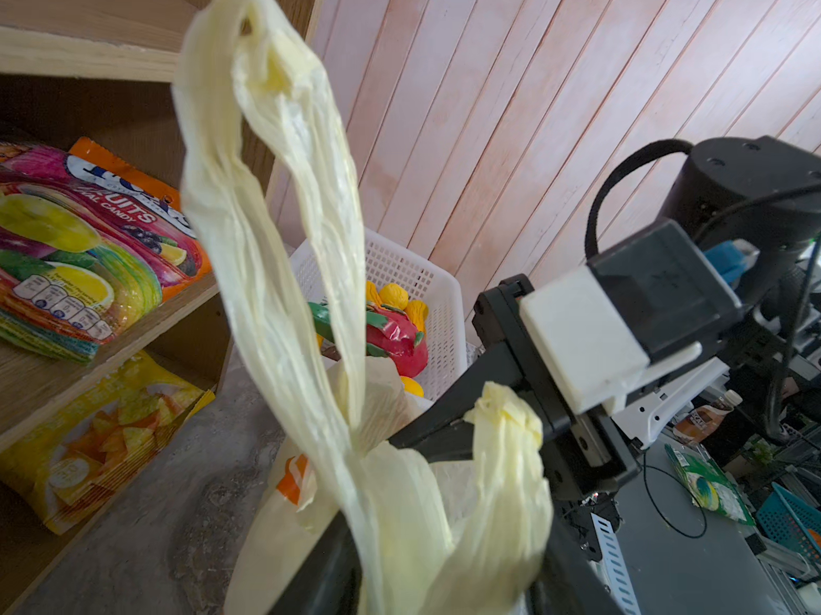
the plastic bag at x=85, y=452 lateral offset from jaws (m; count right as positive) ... -0.267
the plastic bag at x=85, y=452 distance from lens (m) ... 0.267
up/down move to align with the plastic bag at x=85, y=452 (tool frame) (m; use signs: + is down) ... 0.122
